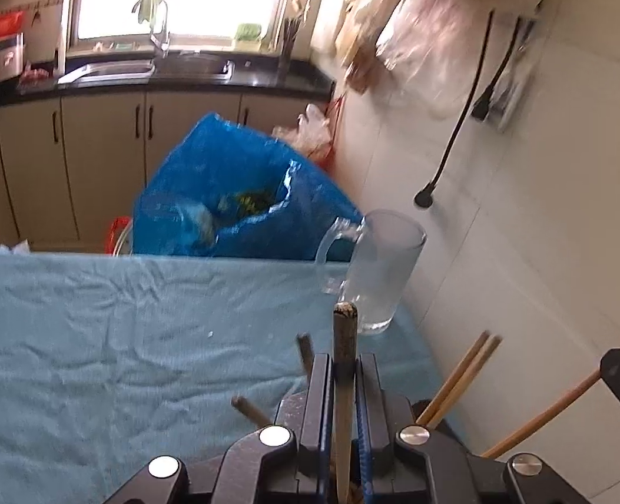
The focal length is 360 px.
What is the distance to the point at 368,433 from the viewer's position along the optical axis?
0.08 meters

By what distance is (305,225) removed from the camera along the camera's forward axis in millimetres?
643

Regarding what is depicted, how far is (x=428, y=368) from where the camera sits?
44.3 cm

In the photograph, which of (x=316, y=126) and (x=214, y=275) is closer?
(x=214, y=275)

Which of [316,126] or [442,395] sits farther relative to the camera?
[316,126]

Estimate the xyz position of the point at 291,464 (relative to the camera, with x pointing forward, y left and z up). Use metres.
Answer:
(0.074, 0.005, -0.049)

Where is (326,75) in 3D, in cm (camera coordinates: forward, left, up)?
(138.4, -5.5, 73.6)

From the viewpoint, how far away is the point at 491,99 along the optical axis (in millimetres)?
474

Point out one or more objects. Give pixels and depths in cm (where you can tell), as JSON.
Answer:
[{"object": "crumpled blue plastic bag", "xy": [230, 194], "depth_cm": 77.9}, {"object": "handle", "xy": [324, 253], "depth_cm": 46.5}, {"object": "dark-tipped wooden chopstick", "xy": [345, 342], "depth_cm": 11.3}, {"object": "thin reddish-brown chopstick", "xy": [554, 409]}, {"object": "wrinkled light blue tablecloth", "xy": [83, 360], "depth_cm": 35.4}]

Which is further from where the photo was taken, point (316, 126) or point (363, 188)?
point (316, 126)

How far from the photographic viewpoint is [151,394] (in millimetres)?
345

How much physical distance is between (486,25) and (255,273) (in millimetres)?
546

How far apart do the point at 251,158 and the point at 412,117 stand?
35.7 cm

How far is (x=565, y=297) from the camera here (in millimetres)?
360

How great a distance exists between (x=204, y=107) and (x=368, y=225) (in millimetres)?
1079

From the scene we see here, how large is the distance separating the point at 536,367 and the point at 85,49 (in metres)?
2.21

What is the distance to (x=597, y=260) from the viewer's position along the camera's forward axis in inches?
12.42

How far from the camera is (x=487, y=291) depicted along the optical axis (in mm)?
506
